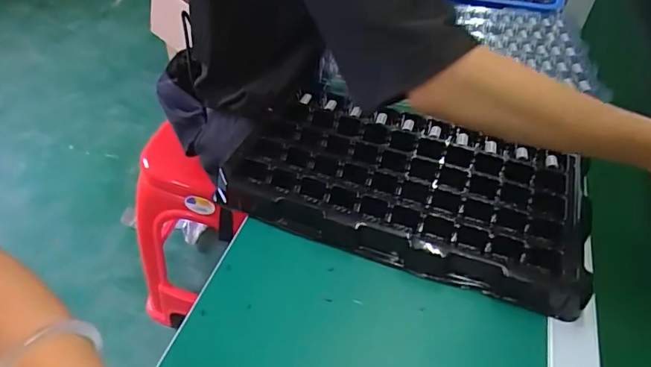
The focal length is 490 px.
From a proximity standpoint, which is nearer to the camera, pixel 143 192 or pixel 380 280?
pixel 380 280

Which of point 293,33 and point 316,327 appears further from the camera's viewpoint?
point 293,33

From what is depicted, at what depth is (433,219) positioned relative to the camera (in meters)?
0.473

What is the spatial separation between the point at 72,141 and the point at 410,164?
1362 millimetres

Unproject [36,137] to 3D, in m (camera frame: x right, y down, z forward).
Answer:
(-0.919, -0.145, 1.540)

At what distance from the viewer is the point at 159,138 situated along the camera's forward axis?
87.3 cm

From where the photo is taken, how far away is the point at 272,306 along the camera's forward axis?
42.7cm

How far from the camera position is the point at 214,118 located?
2.313ft

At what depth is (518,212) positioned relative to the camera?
0.484m

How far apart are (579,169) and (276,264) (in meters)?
0.335

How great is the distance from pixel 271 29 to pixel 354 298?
0.353m

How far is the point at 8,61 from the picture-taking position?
1.739m

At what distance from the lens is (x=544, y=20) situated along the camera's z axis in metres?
0.729

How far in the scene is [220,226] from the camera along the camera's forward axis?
2.920ft

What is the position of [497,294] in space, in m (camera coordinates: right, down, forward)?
(0.154, 0.099, 0.434)

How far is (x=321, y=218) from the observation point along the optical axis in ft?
1.532

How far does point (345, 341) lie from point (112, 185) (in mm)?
1250

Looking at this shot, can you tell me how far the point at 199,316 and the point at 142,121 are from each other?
127.2cm

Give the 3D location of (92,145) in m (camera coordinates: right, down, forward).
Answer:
(-0.736, -0.119, 1.534)

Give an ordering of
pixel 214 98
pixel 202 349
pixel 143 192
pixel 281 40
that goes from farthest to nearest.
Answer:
pixel 143 192, pixel 214 98, pixel 281 40, pixel 202 349

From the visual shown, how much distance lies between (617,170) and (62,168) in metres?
1.504

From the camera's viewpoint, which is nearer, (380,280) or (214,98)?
(380,280)

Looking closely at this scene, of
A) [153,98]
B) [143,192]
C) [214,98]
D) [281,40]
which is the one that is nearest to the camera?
[281,40]
